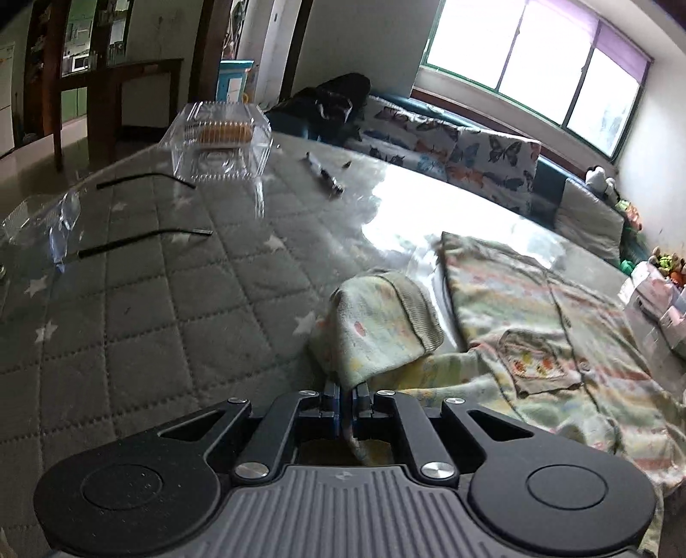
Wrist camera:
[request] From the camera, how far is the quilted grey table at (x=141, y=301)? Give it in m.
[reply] approximately 0.199 m
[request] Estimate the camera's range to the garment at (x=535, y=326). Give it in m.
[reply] approximately 0.297 m
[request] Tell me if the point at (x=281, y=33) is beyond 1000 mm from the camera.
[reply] yes
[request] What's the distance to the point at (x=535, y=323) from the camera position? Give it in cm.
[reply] approximately 30.0 cm
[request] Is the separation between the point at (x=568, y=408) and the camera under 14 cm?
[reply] no
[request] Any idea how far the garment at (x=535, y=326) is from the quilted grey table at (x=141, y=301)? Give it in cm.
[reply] approximately 36.6 cm
